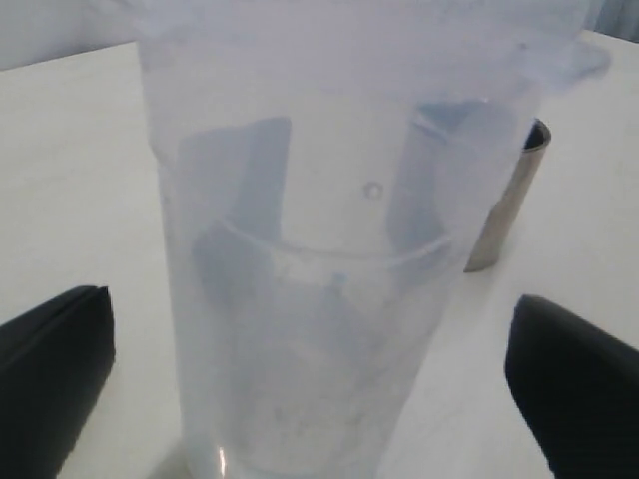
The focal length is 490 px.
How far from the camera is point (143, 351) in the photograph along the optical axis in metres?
0.21

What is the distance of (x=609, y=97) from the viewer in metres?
0.56

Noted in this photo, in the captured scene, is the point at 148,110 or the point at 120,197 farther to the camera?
the point at 148,110

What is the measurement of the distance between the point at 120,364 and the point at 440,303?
15.2 cm

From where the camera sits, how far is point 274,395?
19.5cm

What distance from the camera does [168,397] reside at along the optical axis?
0.626 ft

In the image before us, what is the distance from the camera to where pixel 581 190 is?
0.37 meters

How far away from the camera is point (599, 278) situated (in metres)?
0.28

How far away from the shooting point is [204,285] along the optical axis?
0.770ft

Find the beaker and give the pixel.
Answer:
[339,248]

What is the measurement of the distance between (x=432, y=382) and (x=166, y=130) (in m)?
0.26

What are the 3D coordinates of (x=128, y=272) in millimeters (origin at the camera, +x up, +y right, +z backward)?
(-27, -93, -243)

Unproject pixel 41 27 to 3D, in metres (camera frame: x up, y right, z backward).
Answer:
(0.168, -0.244, -0.439)

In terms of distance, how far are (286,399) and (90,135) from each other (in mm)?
249

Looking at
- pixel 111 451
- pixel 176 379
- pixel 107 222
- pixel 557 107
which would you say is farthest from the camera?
pixel 557 107

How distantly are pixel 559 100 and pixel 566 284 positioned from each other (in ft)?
1.06

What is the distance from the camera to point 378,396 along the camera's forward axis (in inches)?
7.98

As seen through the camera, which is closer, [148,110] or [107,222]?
[107,222]
